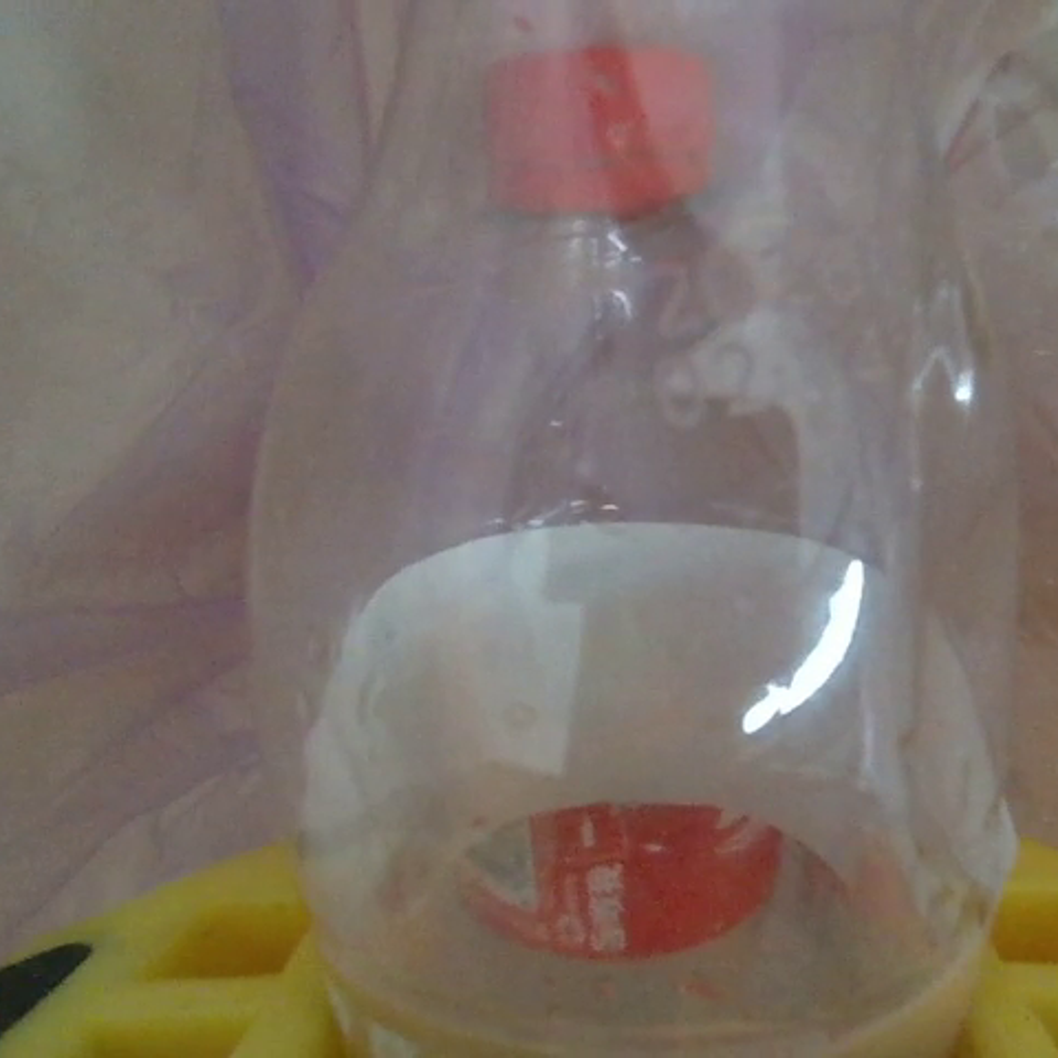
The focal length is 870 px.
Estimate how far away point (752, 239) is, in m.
0.256
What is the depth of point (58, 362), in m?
0.245
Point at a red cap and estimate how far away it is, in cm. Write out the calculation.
Location: (598, 131)
Opposite edges: (490, 131), (713, 131)
Apparent size = 713 - 490 = 223 px
True size ≈ 6.6 cm
Depth = focal length × true size / apparent size = 870 × 6.6 / 223 = 25.7 cm
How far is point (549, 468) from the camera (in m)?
0.239
